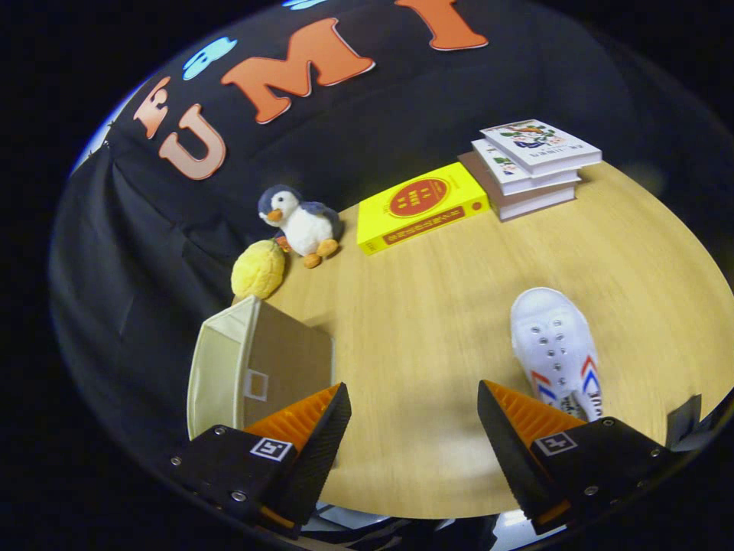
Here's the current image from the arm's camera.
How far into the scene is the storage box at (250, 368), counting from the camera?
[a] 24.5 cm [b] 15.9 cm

a

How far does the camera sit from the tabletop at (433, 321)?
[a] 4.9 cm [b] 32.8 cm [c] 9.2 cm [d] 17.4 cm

b

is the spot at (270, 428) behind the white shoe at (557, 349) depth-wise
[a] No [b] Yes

a

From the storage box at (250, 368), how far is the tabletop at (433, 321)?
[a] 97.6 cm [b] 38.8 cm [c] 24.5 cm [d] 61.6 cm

c

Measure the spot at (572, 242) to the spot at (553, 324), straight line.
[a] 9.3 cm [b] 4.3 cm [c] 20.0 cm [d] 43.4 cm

c

